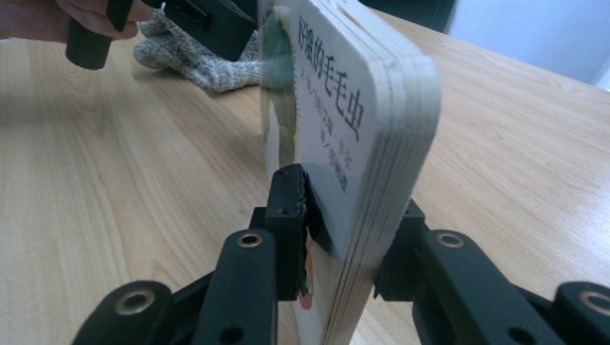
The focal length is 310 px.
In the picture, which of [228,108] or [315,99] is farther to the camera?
[228,108]

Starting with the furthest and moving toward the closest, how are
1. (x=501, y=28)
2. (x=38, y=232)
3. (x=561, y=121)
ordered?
(x=501, y=28) > (x=561, y=121) > (x=38, y=232)

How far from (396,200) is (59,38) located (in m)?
0.256

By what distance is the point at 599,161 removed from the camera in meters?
0.256

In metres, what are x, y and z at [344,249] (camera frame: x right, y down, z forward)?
(0.008, 0.016, 0.063)

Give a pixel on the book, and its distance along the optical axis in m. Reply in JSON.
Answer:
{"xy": [338, 108], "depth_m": 0.061}

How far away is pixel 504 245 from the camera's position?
185mm

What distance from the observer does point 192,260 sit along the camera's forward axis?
0.164m

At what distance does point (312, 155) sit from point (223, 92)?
9.76 inches

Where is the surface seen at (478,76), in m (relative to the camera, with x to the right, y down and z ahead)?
(0.210, -0.115, 0.375)

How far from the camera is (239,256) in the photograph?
0.061 meters

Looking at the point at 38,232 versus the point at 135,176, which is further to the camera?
the point at 135,176

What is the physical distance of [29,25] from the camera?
0.199 metres

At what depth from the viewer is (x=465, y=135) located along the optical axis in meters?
0.274

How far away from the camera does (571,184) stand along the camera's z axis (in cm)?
23.2

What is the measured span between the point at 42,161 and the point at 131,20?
116 millimetres

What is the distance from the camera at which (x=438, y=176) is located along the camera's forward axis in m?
0.230

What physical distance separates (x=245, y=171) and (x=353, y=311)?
0.158 m
